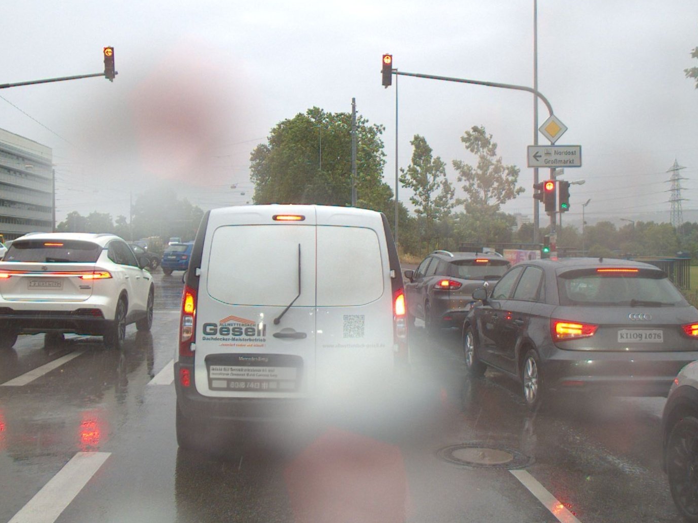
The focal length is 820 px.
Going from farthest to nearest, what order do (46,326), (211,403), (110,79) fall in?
(110,79), (46,326), (211,403)

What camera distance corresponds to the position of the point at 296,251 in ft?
18.9

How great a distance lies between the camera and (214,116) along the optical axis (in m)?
5.72

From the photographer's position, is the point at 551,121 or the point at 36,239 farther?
the point at 551,121

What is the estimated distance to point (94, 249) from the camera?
11.3 m

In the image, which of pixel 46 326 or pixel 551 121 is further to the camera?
pixel 551 121

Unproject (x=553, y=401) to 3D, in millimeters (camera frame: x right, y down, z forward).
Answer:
(1815, 1183, 7399)

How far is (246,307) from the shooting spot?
5.74 meters

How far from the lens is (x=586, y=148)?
23.3 meters

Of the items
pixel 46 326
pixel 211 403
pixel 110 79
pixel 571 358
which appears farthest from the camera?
pixel 110 79

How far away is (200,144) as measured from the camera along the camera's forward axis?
5.71 m

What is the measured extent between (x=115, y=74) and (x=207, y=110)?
17922 millimetres

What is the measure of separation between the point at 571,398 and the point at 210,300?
11.5 feet

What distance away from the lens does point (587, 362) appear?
24.1 ft

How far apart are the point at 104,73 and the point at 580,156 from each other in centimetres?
1349

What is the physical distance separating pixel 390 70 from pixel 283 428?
59.9ft

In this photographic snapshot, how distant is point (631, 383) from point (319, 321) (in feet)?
10.4

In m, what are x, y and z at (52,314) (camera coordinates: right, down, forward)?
(-4.02, 0.68, 10.99)

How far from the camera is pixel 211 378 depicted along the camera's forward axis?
5.70 meters

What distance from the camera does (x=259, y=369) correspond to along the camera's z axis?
5.69m

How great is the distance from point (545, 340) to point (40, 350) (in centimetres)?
692

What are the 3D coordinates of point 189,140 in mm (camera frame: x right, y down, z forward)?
(-1094, -792, 5591)

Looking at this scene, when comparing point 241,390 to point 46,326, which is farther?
point 46,326
